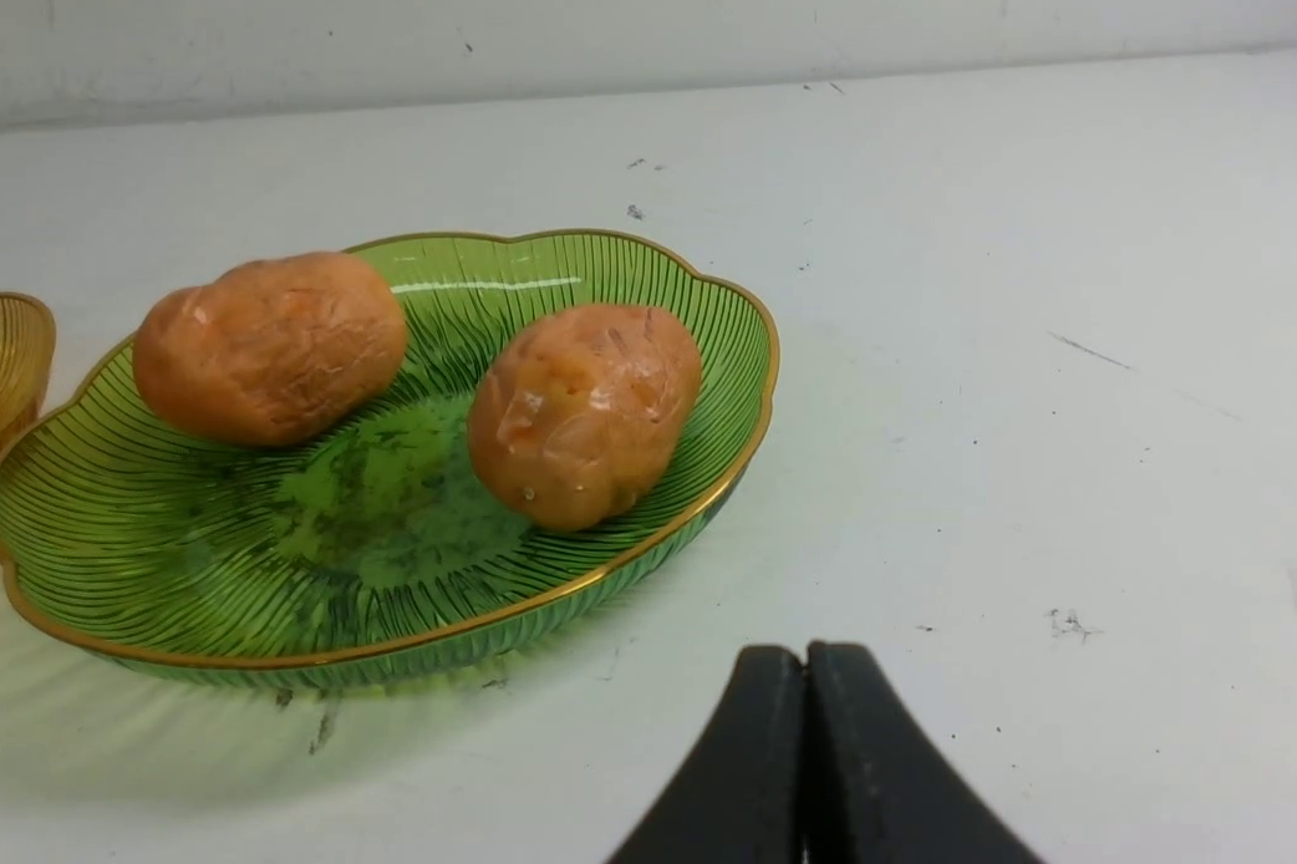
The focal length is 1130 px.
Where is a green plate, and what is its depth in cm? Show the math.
Position in the image: (135, 552)
Edge pixels: (21, 614), (771, 317)
Span in pixels = sqrt((771 - 21)^2 + (614 - 317)^2) = 807 px
True span: about 23.0 cm
Distance = focal length * true span / span in pixels = 1130 * 23.0 / 807 = 32.2 cm
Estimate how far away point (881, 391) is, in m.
0.430
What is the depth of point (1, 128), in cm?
69.9
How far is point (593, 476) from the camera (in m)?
0.317
